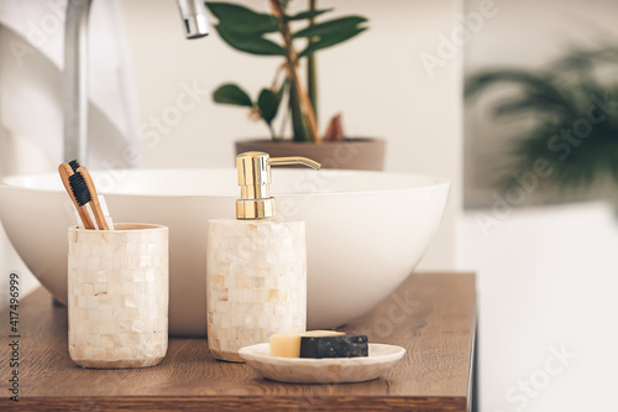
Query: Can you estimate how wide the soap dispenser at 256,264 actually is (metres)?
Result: ~0.084 metres
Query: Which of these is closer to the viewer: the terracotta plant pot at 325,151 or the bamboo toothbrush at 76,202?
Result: the bamboo toothbrush
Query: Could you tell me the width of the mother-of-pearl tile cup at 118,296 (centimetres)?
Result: ~8.3 centimetres
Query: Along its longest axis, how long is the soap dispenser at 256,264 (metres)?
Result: ~0.174 metres
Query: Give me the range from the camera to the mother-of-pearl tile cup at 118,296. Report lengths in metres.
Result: ~1.051 metres
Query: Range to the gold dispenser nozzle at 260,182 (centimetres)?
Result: ~109.1 centimetres
